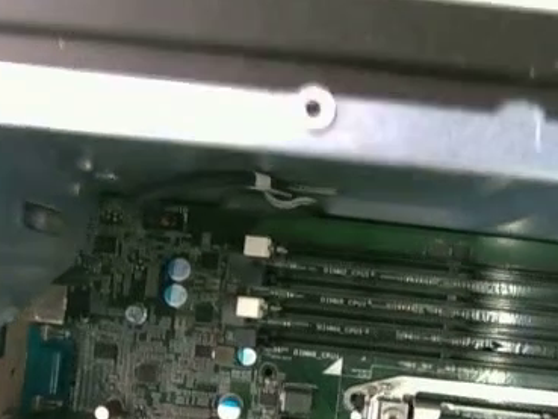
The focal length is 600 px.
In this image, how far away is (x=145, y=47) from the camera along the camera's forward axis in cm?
6.7

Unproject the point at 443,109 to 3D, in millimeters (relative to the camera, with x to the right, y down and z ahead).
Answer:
(18, -11, 68)

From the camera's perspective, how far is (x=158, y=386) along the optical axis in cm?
20.8

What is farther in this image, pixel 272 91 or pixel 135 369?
pixel 135 369

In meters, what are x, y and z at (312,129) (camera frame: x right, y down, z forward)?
(0.004, -0.009, 0.067)

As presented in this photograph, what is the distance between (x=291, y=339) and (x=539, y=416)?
91mm

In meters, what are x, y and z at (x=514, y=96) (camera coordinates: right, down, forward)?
(0.026, -0.012, 0.068)

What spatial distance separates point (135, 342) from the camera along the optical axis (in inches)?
8.26

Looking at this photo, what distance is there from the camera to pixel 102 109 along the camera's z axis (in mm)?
67

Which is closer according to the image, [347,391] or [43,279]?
[43,279]

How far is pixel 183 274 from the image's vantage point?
0.204 meters

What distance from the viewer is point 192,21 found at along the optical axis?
0.219 feet

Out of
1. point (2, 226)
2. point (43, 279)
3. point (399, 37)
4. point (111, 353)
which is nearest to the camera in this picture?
point (399, 37)

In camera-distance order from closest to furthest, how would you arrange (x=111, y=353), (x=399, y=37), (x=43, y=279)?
(x=399, y=37), (x=43, y=279), (x=111, y=353)

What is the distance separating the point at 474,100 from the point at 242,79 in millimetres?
26

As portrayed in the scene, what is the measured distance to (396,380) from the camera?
8.22 inches

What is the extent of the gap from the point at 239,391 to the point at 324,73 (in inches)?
6.41

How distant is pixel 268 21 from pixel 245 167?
88mm

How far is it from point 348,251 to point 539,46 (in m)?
0.150

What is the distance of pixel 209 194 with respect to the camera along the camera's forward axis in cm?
19.2

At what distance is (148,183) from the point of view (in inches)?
6.92

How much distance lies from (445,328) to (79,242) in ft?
0.419

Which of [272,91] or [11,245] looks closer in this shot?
[272,91]
